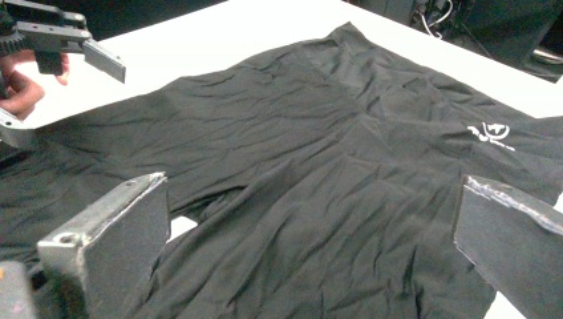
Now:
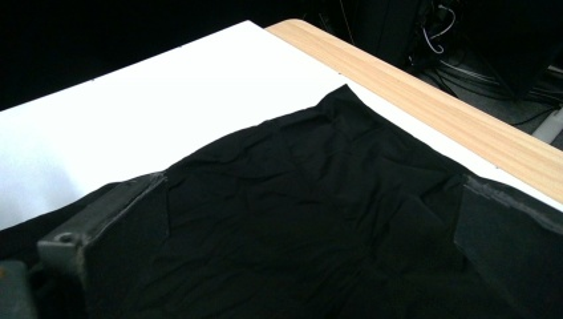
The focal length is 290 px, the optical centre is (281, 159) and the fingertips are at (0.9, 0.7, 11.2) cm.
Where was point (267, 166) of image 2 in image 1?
[293, 69]
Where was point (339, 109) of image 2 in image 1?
[344, 37]
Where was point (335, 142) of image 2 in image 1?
[342, 56]
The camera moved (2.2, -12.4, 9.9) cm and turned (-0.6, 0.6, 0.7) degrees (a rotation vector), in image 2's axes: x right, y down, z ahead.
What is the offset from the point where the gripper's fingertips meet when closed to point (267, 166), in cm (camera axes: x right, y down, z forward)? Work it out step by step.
Same point in image 1: (293, 69)
Lens distortion: small
Corrected for the turn = (293, 69) rotated by (0.6, -0.6, -0.7) degrees = (289, 66)
Disparity in y = 66 - 166 = -100 px
Pixels from centre = 66 - 159 = -93 px
Depth = (focal length · move down - pixels from centre · move ahead) / disparity = (290 · (-12.4) - (-93) · 9.9) / (-100) = (-3596 - (-920.7)) / (-100) = -2675.3 / (-100) = 26.8 cm
Right of the camera = (x - centre x) · depth / focal length = (267 - 281) · 26.8 / 290 = -1.3 cm
Down from the camera = (y - centre y) · depth / focal length = (166 - 159) · 26.8 / 290 = 0.6 cm
Offset = (right, down, depth) - fingertips = (-1.3, 0.6, 26.8) - (0.9, 0.7, 11.2) = (-2.2, -0.1, 15.6) cm
If I closed now, would that point be between the fingertips? no
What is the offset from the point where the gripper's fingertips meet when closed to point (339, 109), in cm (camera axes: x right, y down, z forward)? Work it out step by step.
Same point in image 1: (344, 37)
Lens distortion: small
Corrected for the turn = (344, 37) rotated by (0.6, -0.6, -0.7) degrees = (340, 33)
Disparity in y = 33 - 109 = -76 px
Pixels from centre = 33 - 159 = -126 px
Depth = (focal length · move down - pixels from centre · move ahead) / disparity = (290 · (-12.4) - (-126) · 9.9) / (-76) = (-3596 - (-1247.4)) / (-76) = -2348.6 / (-76) = 30.9 cm
Right of the camera = (x - centre x) · depth / focal length = (339 - 281) · 30.9 / 290 = 6.2 cm
Down from the camera = (y - centre y) · depth / focal length = (109 - 159) · 30.9 / 290 = -5.3 cm
Offset = (right, down, depth) - fingertips = (6.2, -5.3, 30.9) - (0.9, 0.7, 11.2) = (5.3, -6.0, 19.7) cm
If I closed now, would that point be between the fingertips? no
